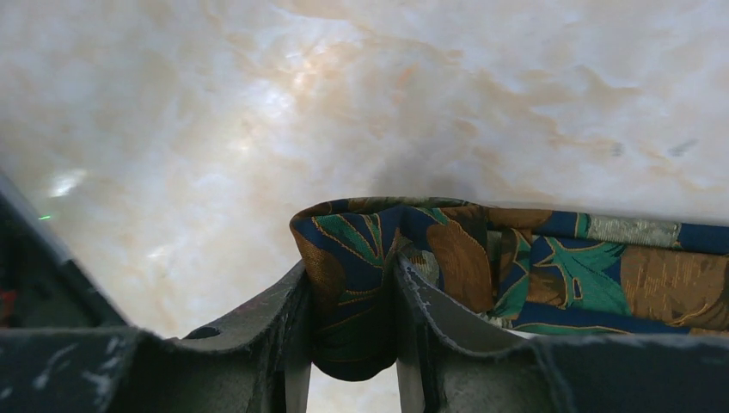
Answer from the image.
Along the camera's viewing axis, the spot at pixel (595, 37) is 6.5 inches out.
The spot at pixel (274, 22) lies at a distance from the spot at pixel (595, 37) of about 6.2 inches.
From the spot at pixel (485, 50) to the spot at pixel (388, 66) it is 1.9 inches.
Looking at the spot at pixel (670, 147) and the spot at pixel (274, 22), the camera sits closer to the spot at pixel (670, 147).
